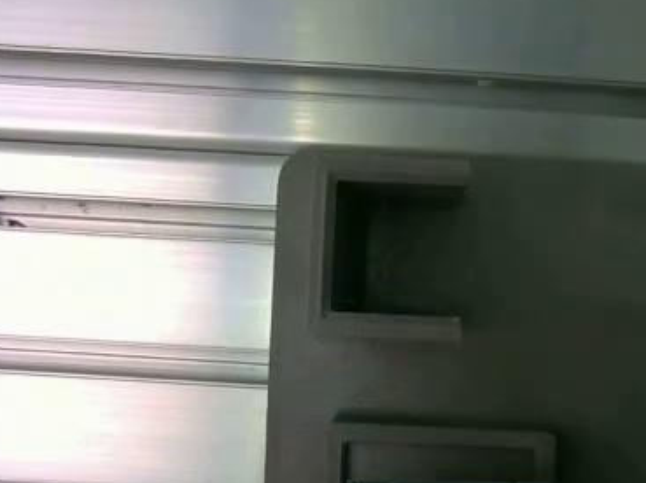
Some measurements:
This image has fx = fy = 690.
Give an estimate of the distance between the spot at pixel [365, 165] and the grey fixture plate at pixel [636, 454]. (Unit: cm) Reply in plain English.
I'd say 10.7 centimeters.
What's the range from the camera to the grey fixture plate at pixel [636, 454]? (Unit: cm) Reply in plain English.
Approximately 17.3 centimeters.
What's the z-distance of the spot at pixel [237, 91] from the camera? (Unit: cm) Reply in plain English.
Roughly 19.9 centimeters from the viewpoint.
Of the spot at pixel [365, 165] and the spot at pixel [20, 230], is the latter farther from the camera? Write 1 for yes and 0 for no.
1
So is the spot at pixel [158, 408] further from the camera than 9 centimeters, would you say? Write 1 for yes and 0 for no.
1
Depth estimate for the spot at pixel [205, 189], please. (Unit: cm) Reply in plain English.
It's roughly 19.7 centimeters from the lens.
I'd like to know the distance between the spot at pixel [158, 408] and the spot at pixel [237, 91]. (Unit: cm) Reply in plain English.
I'd say 9.0 centimeters.
